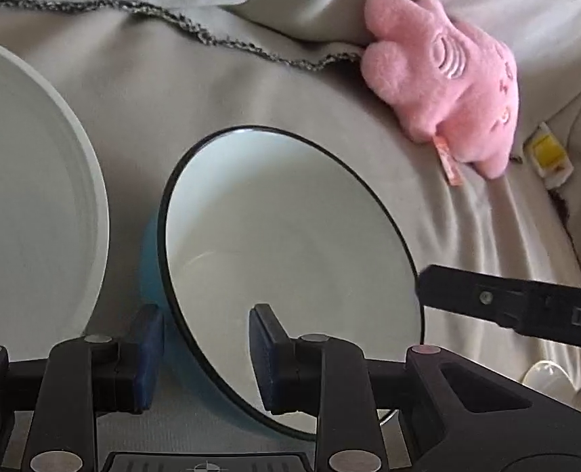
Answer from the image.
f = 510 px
The point at (321, 221) has a depth from the camera of 253 mm.
In this photo, of the point at (68, 260) and the point at (182, 434), the more distant one is the point at (182, 434).
Behind the point at (124, 108), at a greater camera distance, sits the point at (474, 355), by 104 mm.
As far as I can tell, the point at (571, 18) is 572 mm from the camera.
